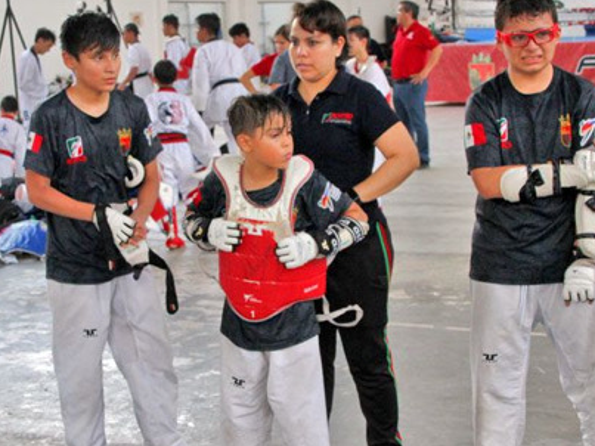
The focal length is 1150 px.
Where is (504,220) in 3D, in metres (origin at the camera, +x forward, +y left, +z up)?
(3.94, -0.71, 0.01)

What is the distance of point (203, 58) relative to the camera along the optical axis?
44.2 feet

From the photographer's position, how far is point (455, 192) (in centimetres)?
1199

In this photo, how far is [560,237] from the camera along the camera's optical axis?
393cm

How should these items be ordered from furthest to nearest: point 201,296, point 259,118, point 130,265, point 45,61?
1. point 45,61
2. point 201,296
3. point 130,265
4. point 259,118

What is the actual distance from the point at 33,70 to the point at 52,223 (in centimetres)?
1132

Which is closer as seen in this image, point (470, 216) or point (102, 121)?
point (102, 121)

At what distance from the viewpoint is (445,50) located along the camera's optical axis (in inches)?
914

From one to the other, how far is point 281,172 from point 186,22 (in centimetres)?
2242

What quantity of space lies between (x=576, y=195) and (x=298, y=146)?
3.31 ft

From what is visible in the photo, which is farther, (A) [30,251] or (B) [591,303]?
(A) [30,251]

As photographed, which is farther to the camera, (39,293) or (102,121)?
(39,293)

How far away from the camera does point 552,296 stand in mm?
3951

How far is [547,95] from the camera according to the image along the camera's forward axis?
391cm

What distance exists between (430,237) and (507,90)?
18.9ft

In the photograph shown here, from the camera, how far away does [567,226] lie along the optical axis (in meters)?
3.95

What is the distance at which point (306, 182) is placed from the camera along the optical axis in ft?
12.7

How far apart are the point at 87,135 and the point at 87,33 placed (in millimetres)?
388

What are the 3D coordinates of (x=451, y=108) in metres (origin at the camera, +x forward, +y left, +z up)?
(23.07, -3.07, 2.29)

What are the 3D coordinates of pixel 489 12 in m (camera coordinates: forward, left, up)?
(29.97, -4.98, 5.46)

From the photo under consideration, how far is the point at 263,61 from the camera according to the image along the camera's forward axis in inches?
536

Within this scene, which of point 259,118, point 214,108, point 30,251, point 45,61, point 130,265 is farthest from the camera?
point 45,61

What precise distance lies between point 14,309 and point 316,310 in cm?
410
